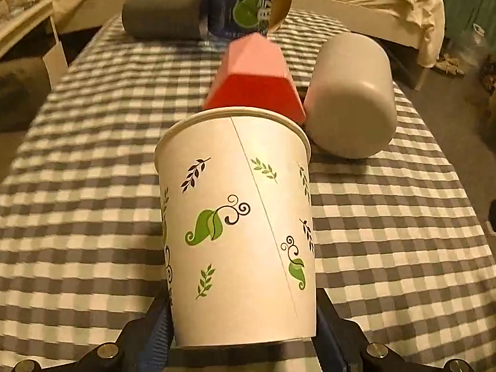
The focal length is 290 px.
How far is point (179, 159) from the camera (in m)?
0.109
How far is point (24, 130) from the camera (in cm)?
51.1
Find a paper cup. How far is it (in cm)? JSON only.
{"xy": [234, 187], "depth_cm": 9.8}
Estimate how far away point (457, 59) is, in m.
1.591
